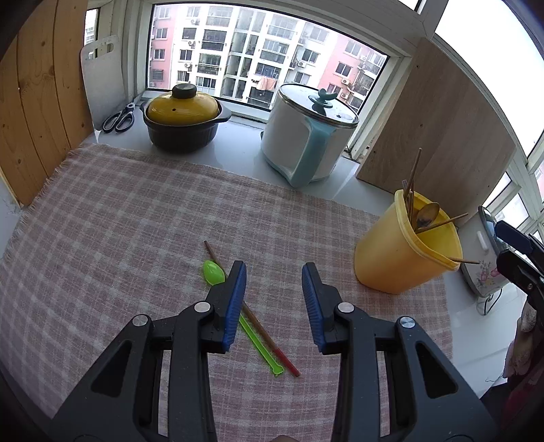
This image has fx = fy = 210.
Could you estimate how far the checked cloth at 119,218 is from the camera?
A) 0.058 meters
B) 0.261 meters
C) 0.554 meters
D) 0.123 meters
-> B
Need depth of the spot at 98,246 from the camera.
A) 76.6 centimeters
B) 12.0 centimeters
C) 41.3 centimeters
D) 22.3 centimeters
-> D
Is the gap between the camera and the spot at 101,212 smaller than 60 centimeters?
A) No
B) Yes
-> B
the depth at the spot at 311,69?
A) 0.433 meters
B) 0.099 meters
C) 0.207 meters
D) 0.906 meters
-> A
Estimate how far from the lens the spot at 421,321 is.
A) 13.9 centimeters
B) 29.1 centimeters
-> B
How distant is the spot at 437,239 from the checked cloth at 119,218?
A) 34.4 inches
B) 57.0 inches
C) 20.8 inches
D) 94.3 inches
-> C
